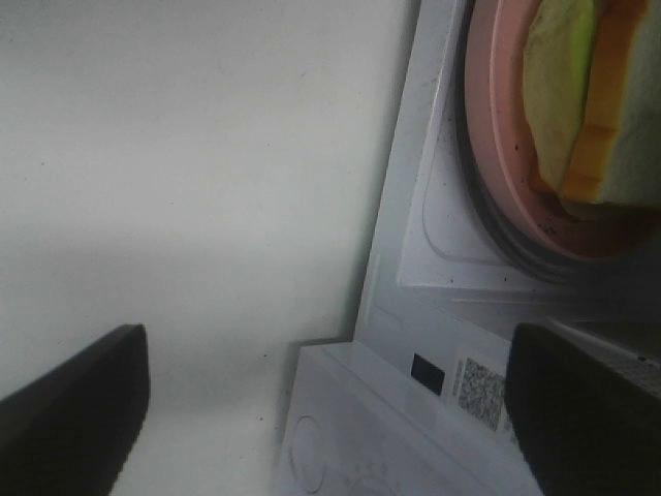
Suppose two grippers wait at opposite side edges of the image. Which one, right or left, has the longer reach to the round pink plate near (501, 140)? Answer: Left
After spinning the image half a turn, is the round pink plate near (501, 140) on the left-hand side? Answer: Yes
